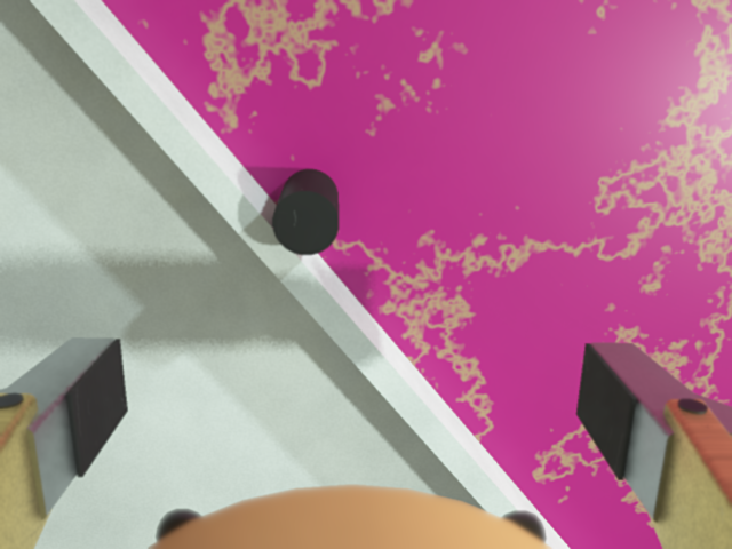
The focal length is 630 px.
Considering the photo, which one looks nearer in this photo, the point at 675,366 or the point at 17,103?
the point at 17,103

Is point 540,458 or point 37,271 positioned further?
point 540,458

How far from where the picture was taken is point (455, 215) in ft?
0.610

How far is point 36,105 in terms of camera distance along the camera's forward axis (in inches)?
6.59

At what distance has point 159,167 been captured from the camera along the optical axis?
0.174 metres

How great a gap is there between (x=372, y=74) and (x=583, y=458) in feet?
0.476

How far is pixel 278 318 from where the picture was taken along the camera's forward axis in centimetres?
19.1

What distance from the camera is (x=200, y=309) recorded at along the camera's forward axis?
0.189 meters

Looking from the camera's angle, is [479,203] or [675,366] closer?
[479,203]

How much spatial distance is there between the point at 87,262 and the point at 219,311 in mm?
40

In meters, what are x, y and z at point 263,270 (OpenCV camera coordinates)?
(-0.030, -0.001, 0.186)

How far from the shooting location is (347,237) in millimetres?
187

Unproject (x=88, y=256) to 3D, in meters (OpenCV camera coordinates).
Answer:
(-0.080, -0.005, 0.182)

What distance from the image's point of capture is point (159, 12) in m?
0.164

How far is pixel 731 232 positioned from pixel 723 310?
2.6 centimetres

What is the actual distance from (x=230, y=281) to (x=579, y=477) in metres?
0.137

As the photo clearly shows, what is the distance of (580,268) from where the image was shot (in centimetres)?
19.3
